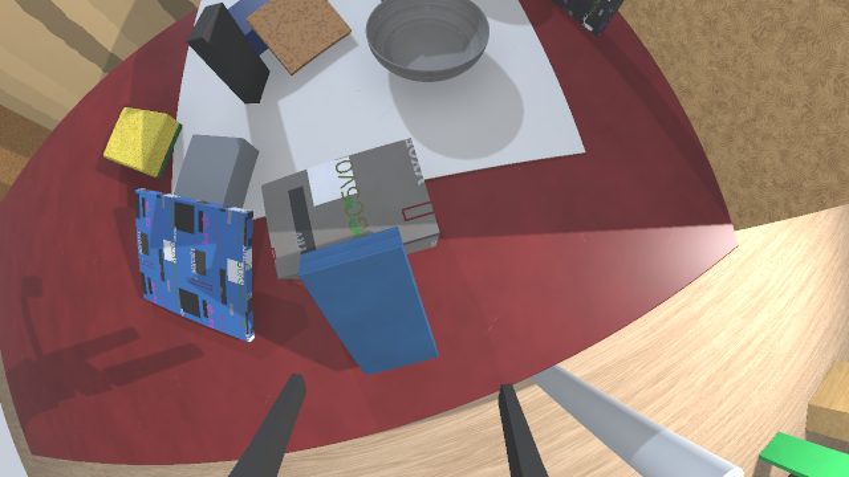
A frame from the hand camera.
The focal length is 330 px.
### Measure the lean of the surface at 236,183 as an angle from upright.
~1 degree

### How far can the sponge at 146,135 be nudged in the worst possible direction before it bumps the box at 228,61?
~8.4 centimeters

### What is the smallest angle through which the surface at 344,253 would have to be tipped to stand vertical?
~46 degrees

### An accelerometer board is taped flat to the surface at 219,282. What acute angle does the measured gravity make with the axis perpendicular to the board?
~22 degrees

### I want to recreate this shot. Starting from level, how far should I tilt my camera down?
~82 degrees

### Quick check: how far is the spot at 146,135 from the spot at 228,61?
~13.7 centimeters

